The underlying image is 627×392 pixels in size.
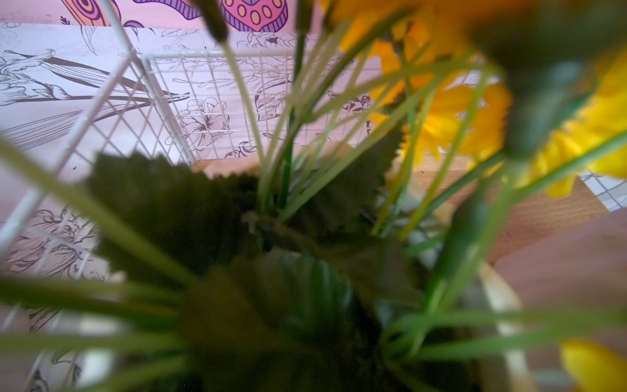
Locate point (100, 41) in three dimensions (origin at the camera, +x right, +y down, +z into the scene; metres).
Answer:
(-0.239, -0.166, 0.257)

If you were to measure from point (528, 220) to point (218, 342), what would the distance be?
0.210 meters

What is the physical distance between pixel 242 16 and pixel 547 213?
0.384m

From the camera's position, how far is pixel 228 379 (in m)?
0.049

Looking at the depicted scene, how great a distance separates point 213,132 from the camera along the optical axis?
190mm

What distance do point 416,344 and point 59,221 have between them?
0.686 feet

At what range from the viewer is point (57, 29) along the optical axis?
267mm

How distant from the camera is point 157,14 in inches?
11.71

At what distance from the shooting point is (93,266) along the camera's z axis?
5.12 inches

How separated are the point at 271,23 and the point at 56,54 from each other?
0.248 metres

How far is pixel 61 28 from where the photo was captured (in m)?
0.269

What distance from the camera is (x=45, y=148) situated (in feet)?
0.566

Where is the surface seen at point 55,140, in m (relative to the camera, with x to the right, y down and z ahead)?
(-0.201, -0.039, 0.177)

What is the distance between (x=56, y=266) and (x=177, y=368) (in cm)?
14.1

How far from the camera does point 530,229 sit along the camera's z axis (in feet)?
0.503

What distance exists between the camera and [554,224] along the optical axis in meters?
0.156

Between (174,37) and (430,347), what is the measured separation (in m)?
0.359

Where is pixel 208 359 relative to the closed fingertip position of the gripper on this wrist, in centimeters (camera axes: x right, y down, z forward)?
(-2.2, -1.5, -4.6)

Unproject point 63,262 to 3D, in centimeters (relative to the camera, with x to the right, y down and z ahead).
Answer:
(-14.2, 3.9, 13.0)
